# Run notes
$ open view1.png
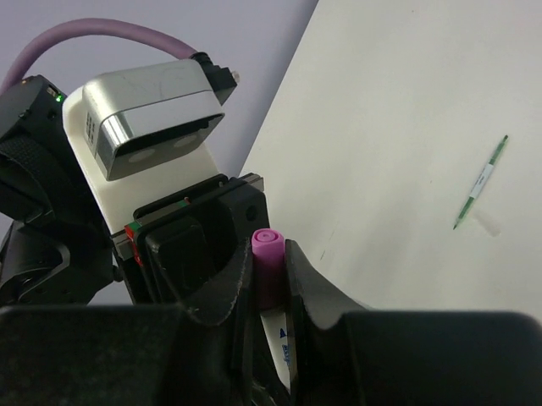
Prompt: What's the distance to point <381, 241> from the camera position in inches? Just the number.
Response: 18.4

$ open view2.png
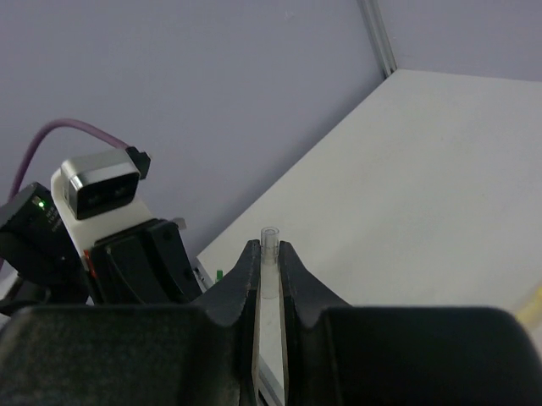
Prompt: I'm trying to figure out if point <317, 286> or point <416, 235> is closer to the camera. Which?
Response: point <317, 286>

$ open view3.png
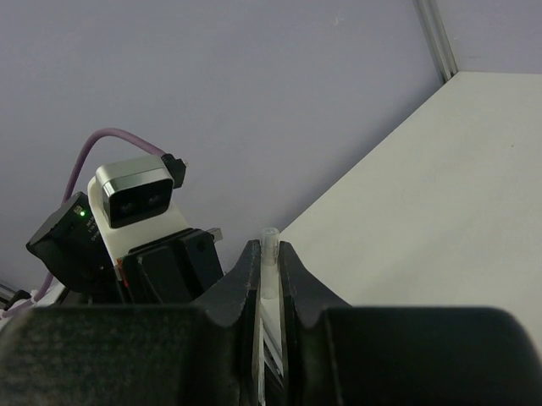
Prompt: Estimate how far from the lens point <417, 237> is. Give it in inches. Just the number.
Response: 21.5

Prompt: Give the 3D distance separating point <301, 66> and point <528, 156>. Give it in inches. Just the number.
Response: 17.0

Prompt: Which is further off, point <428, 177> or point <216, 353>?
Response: point <428, 177>

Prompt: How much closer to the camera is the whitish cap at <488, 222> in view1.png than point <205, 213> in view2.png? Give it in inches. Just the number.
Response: 15.1

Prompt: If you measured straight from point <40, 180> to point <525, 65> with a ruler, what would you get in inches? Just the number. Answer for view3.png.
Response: 36.8

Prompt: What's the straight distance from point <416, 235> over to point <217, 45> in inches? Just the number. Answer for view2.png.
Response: 19.8

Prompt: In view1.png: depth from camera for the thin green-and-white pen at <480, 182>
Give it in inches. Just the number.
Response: 16.3

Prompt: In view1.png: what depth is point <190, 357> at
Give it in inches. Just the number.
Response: 1.8

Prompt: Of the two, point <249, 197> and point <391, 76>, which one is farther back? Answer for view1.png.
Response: point <391, 76>

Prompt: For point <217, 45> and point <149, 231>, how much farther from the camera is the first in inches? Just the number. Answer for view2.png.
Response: 15.8

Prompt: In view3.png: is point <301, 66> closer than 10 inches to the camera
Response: no

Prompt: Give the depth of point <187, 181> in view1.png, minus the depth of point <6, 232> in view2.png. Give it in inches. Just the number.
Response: -3.8

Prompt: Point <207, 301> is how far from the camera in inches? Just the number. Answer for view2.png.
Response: 3.2

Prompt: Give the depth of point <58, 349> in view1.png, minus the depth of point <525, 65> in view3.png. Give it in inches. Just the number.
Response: -24.1

